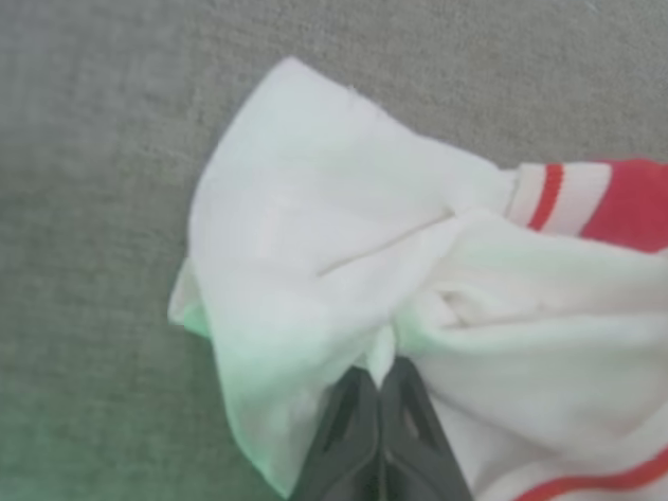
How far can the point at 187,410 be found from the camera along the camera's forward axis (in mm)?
92

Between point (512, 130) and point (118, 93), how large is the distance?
97 millimetres

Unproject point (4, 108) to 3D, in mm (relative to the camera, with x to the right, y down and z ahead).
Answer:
(-59, -25, 99)

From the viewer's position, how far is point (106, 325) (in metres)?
0.094

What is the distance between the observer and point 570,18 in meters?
0.170

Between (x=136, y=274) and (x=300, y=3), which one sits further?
(x=300, y=3)

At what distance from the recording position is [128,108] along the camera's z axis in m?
0.109

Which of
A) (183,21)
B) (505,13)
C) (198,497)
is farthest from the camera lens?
(505,13)

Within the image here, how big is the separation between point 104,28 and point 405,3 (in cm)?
7.9

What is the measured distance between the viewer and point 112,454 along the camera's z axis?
0.284ft

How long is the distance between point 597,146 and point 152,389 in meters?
0.138

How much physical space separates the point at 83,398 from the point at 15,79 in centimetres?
6.0

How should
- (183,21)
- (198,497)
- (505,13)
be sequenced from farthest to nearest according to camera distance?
(505,13), (183,21), (198,497)

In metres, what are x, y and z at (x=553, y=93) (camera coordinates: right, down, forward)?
(0.066, -0.047, 0.153)

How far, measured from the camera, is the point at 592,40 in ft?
0.557

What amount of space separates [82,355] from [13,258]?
0.067ft

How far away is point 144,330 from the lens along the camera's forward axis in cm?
9.5

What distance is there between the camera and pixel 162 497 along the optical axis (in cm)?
8.6

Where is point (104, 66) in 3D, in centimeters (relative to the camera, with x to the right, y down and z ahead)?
(-4.5, -3.6, 10.9)

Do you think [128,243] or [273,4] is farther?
[273,4]

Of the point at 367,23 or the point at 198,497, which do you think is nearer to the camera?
the point at 198,497

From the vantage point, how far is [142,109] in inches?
4.31
